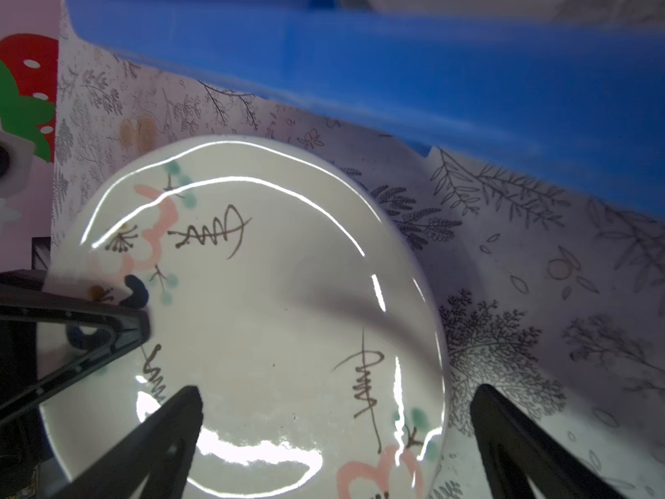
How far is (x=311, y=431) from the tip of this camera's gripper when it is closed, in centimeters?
5.7

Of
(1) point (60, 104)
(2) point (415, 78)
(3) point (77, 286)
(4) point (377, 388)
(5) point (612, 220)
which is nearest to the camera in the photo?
(2) point (415, 78)

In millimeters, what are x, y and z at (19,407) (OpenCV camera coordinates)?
(-144, 68, 133)

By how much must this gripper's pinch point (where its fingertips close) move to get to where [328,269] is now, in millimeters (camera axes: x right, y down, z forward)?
(-3, -40, 33)

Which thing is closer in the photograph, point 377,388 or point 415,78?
point 415,78

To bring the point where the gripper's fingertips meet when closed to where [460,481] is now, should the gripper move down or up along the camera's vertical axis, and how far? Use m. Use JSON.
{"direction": "down", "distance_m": 0.053}

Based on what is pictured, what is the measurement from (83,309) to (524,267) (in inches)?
7.96

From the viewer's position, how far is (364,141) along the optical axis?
14.4cm

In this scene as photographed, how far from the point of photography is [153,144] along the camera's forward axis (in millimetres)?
255

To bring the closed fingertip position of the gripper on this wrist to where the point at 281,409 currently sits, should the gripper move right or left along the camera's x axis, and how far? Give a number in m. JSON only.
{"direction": "left", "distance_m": 0.027}

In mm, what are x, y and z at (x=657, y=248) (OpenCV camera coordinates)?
(108, 0, 91)

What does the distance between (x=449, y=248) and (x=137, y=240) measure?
158mm

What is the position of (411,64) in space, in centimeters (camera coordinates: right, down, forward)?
(1.0, -2.1, 3.4)

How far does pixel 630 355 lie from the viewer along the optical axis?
97 mm

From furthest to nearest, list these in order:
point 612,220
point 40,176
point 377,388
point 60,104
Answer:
point 40,176, point 60,104, point 377,388, point 612,220

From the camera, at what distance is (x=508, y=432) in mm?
75

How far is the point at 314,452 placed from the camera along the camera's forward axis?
138mm

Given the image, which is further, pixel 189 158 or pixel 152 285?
pixel 152 285

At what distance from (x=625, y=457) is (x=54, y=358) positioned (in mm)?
255

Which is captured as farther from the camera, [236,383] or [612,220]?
[236,383]

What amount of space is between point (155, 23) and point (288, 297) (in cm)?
10.5

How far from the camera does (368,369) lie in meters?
0.128

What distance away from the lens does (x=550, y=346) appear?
0.109 metres

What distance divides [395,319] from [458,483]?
0.083 m

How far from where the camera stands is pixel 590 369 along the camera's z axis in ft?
0.338

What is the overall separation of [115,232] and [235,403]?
0.348 ft

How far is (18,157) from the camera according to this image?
157mm
